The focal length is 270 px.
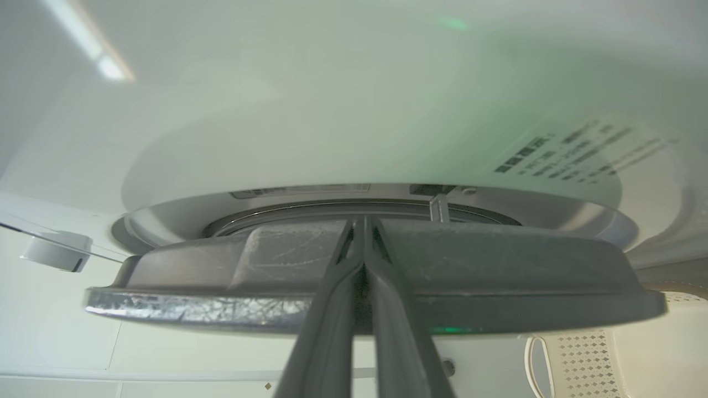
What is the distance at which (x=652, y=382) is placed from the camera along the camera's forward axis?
35.5cm

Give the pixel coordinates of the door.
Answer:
[498, 266]

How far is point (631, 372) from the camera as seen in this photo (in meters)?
0.384
